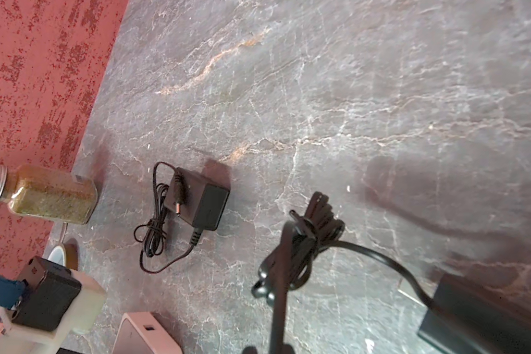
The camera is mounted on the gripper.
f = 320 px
Of the wall adapter at (196,199) or the jar at (42,193), which would a right-moving sweep hit last?
Answer:
the wall adapter
Does `assert z(the wall adapter at (196,199)) >= z(the jar at (42,193))` pass, with z the distance along the camera's optical axis?
Answer:
no
If the jar at (42,193) and the wall adapter at (196,199) are sorted by x with reverse=True, which ends up last, the jar at (42,193) or the wall adapter at (196,199)?
Answer:
the jar
With a depth crop keeping only points farther than some threshold, which of the jar at (42,193) or the wall adapter at (196,199) could be kept while the other is removed?
Answer:
the jar
